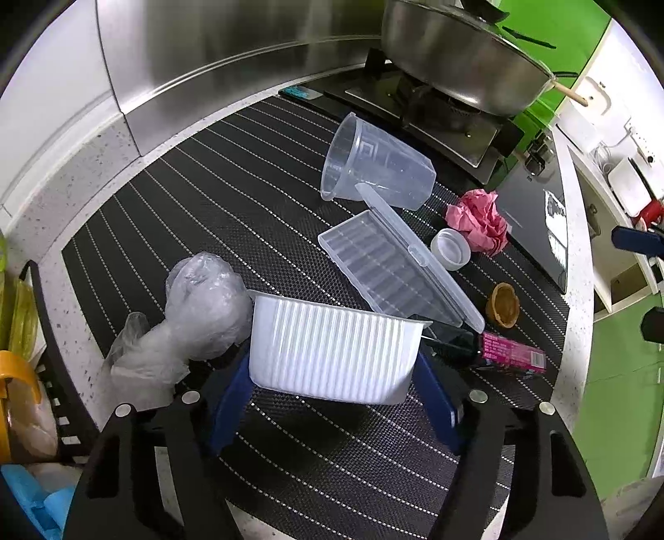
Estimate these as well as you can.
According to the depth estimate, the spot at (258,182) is 19 cm from the camera.
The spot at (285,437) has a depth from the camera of 12 cm.
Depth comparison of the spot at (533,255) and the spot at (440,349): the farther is the spot at (533,255).
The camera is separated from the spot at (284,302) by 10 cm.
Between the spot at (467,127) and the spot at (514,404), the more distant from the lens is the spot at (467,127).
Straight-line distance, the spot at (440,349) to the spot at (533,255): 17 cm.
